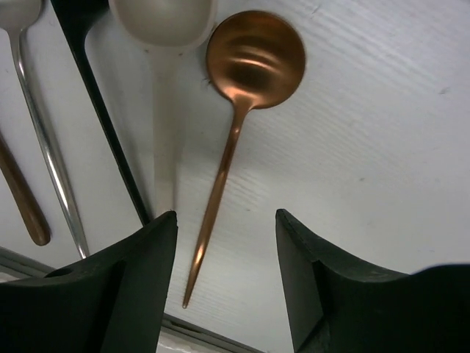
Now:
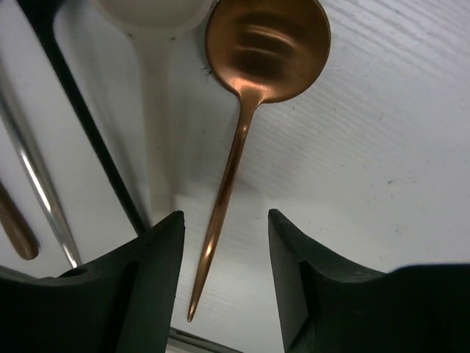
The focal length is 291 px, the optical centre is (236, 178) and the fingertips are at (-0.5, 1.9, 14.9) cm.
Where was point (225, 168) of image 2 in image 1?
[220, 163]
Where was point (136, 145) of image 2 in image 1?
[145, 143]
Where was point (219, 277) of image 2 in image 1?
[214, 266]
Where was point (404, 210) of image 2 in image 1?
[374, 204]
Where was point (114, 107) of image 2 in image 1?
[128, 109]
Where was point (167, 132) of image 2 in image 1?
[172, 131]
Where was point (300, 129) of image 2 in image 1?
[284, 132]
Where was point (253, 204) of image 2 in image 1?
[245, 196]
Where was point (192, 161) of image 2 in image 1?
[192, 157]
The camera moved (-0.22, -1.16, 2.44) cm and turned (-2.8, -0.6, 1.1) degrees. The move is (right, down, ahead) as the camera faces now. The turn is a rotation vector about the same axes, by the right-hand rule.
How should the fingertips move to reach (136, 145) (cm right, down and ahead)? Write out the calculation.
In image 1: (145, 143)
Lens distortion: small
With the camera's turn undone = (145, 143) rotated by (2.8, 0.6, -1.1) degrees = (147, 130)
Parallax in y = 130 - 145 = -15 px
Pixels from centre = 130 - 178 = -48 px
Depth = (focal length * move down - pixels from centre * move ahead) / parallax = (291 * (-1.16) - (-48) * 2.44) / (-15) = (-337.56 - (-117.12)) / (-15) = -220.44 / (-15) = 14.7 cm
Right of the camera = (x - centre x) * depth / focal length = (136 - 236) * 14.7 / 291 = -5.1 cm
Down from the camera = (y - centre y) * depth / focal length = (145 - 178) * 14.7 / 291 = -1.7 cm
From the fingertips = (right, down, depth) - fingertips = (-5.1, -1.7, 14.7) - (-0.5, 1.9, 14.9) = (-4.6, -3.6, -0.2) cm
Would the fingertips close on that exact spot? no
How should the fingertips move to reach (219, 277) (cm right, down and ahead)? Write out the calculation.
In image 1: (214, 266)
Lens distortion: small
With the camera's turn undone = (214, 266) rotated by (2.8, 0.6, -1.1) degrees = (219, 251)
Parallax in y = 251 - 277 = -26 px
Pixels from centre = 251 - 178 = 73 px
Depth = (focal length * move down - pixels from centre * move ahead) / parallax = (291 * (-1.16) - 73 * 2.44) / (-26) = (-337.56 - 178.12) / (-26) = -515.68 / (-26) = 19.8 cm
Right of the camera = (x - centre x) * depth / focal length = (219 - 236) * 19.8 / 291 = -1.2 cm
Down from the camera = (y - centre y) * depth / focal length = (277 - 178) * 19.8 / 291 = 6.7 cm
From the fingertips = (right, down, depth) - fingertips = (-1.2, 6.7, 19.8) - (-0.5, 1.9, 14.9) = (-0.7, 4.8, 4.9) cm
Would the fingertips close on that exact spot? no
